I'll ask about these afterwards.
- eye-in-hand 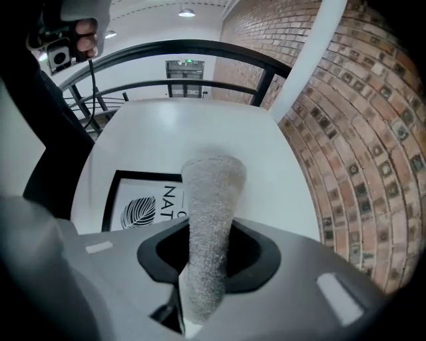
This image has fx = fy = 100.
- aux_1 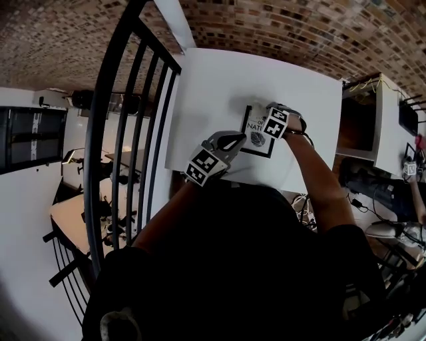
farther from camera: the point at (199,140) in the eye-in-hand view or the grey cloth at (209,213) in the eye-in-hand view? the point at (199,140) in the eye-in-hand view
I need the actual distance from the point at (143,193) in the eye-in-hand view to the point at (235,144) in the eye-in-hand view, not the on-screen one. 22.3 cm
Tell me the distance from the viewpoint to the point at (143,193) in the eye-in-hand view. 15.3 cm
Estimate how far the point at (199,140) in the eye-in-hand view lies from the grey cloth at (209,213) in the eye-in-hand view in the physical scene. 18.2 cm
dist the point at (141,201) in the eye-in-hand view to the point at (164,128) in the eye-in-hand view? 17.9 cm
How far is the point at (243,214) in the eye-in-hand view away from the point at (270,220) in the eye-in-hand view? 6.2 cm
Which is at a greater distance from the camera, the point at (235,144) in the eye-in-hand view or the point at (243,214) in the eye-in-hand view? the point at (235,144) in the eye-in-hand view
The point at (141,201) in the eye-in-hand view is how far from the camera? 14.7 cm
